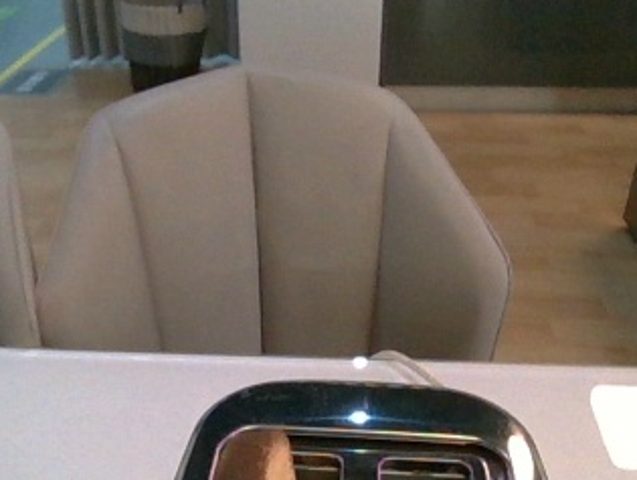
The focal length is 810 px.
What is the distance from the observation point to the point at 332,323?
950 mm

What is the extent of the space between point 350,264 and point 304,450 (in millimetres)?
602

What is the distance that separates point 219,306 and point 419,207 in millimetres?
252

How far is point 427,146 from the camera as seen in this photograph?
0.915m

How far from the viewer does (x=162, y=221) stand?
0.886m

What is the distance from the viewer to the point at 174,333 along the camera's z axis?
2.995ft

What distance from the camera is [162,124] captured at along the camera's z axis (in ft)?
2.878

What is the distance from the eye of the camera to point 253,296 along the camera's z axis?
3.095 ft

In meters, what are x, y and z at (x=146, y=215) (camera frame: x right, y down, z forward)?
(-0.188, -0.025, 0.878)

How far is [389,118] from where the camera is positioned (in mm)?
915

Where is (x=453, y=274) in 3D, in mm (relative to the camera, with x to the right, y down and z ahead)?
(146, 39, 886)

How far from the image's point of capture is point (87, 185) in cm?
84.0

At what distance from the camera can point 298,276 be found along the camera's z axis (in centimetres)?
94.0

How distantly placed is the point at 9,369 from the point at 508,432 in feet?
1.746

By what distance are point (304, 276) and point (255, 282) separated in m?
0.057

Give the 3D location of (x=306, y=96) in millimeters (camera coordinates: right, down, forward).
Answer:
(-15, -155, 908)

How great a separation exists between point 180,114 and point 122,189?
0.340 ft
